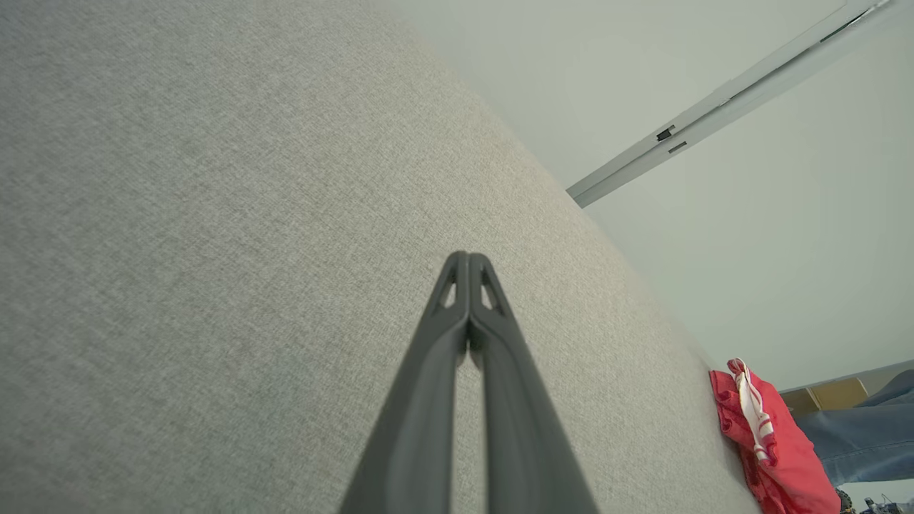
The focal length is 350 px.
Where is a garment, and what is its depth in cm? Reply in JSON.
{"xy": [791, 490], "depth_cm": 36.2}
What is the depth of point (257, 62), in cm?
19.1
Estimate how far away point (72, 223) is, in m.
0.112
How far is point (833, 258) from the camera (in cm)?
71.9
